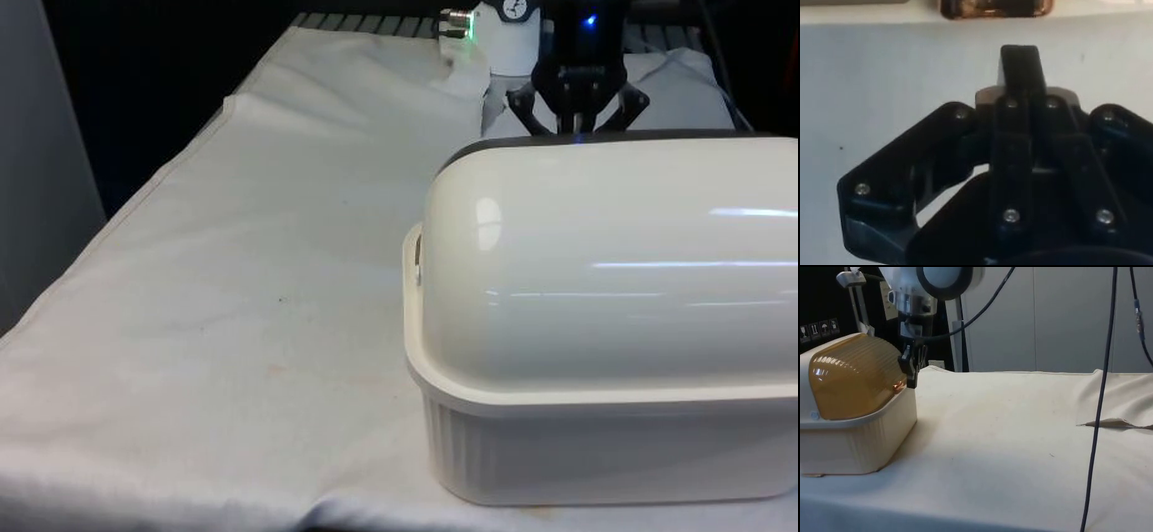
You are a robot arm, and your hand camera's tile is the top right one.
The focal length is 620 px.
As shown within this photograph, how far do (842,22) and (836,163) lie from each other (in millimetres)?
102

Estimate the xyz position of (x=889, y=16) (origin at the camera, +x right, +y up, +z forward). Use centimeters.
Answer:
(-5.5, 7.4, 39.8)

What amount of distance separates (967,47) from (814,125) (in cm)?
11.9

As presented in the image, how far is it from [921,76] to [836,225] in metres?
0.134

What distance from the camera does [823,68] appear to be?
1.346 ft

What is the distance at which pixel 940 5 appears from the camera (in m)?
0.386

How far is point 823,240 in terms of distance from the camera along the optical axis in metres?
0.462

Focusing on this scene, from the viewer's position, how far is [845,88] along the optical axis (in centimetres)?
41.6

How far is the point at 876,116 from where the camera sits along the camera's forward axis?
424 mm

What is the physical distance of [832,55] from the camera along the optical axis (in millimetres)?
407

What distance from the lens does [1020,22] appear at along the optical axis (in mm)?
403

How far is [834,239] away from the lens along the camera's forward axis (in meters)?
0.462

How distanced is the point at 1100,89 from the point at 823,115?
0.189 m

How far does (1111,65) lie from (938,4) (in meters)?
0.120

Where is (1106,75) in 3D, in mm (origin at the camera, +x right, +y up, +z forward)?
(85, 37, 419)

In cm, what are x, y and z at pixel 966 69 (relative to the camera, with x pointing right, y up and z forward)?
(-0.7, 4.1, 41.4)

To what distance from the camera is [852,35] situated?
1.320ft

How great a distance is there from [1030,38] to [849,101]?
0.128 m
